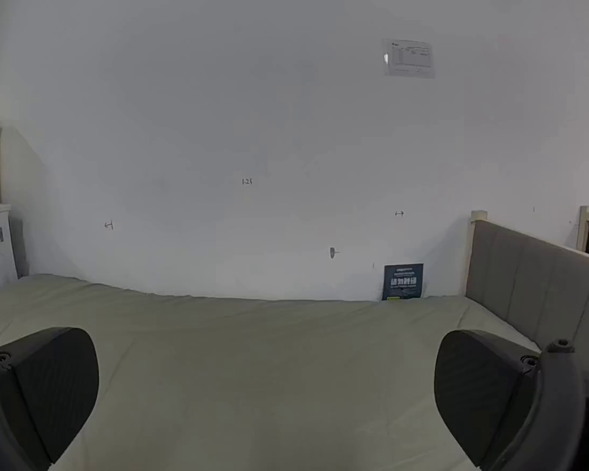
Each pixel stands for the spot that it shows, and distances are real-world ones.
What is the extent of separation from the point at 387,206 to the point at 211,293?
2.645 ft

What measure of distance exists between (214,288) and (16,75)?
5.243 ft

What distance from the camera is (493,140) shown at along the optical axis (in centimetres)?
111.5

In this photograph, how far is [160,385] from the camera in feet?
2.086

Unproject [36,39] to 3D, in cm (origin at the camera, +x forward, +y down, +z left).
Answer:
(96.7, -99.5, 138.1)

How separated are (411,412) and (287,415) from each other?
26.6cm

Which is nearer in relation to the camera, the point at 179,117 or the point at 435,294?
the point at 179,117

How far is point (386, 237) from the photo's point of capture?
1203mm

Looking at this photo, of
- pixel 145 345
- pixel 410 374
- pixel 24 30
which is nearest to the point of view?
pixel 410 374

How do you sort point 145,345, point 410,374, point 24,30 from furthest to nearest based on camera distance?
point 24,30 → point 145,345 → point 410,374

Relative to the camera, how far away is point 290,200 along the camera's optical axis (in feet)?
3.833

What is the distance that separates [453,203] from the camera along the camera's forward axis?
46.18 inches

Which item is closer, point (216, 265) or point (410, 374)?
point (410, 374)

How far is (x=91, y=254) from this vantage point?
121.8 centimetres

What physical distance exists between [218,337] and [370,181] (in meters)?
0.786

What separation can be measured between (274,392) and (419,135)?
1039 mm

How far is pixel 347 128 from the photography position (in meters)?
1.109

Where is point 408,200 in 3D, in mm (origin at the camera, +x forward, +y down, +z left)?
(1171, -131, -460)

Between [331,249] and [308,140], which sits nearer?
[308,140]

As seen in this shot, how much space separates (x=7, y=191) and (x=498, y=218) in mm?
2513

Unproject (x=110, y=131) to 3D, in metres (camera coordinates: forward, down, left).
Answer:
(1.097, -0.433, 0.797)

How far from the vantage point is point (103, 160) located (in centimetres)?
112.5

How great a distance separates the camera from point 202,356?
777 millimetres
